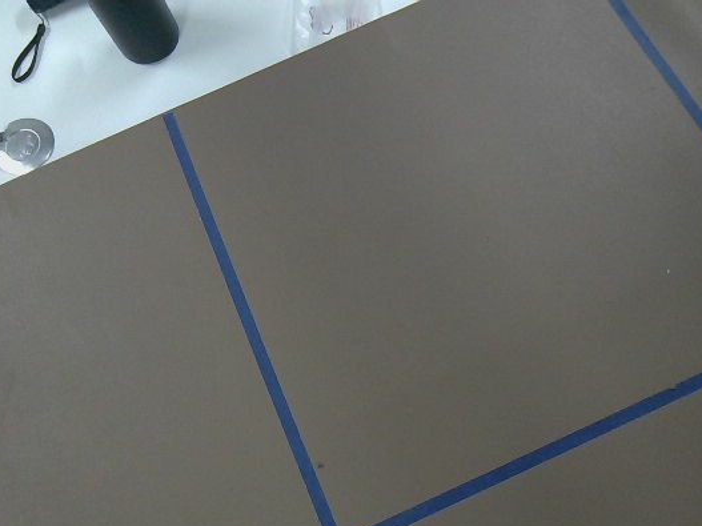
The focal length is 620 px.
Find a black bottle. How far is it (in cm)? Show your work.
Pixel: (141, 27)
Opposite edges: (108, 31), (177, 31)
Size in pixels = 177 - 108 = 69 px
Physical size ≈ 7.4 cm
Distance from the camera = focal length · physical size / size in pixels = 620 · 7.4 / 69 = 66.5 cm
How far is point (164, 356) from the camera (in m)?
0.49
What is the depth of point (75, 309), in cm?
51.3
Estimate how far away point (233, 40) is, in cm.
69.8
